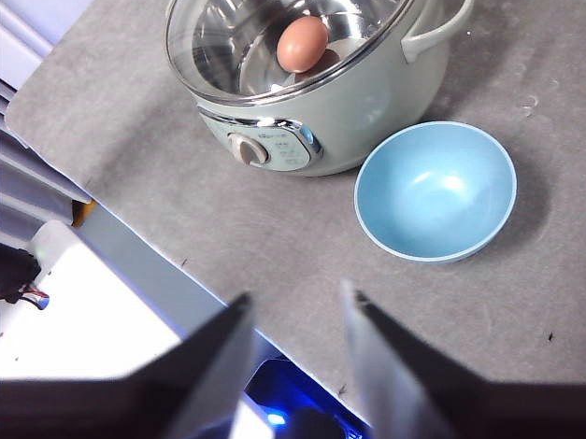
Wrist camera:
Of the surface at (76,157) and the surface at (547,279), the shallower in depth is the surface at (547,279).
The surface at (286,194) is at a depth of 0.449 metres.
Of the surface at (546,142) and the surface at (132,35), the camera is farther from the surface at (132,35).
Looking through the camera, the surface at (393,227) is about 0.366 metres away.
The range from the camera to the surface at (327,356) is 0.367 metres.
The straight-line distance between the surface at (327,356) and the surface at (286,194) is 0.172 metres.
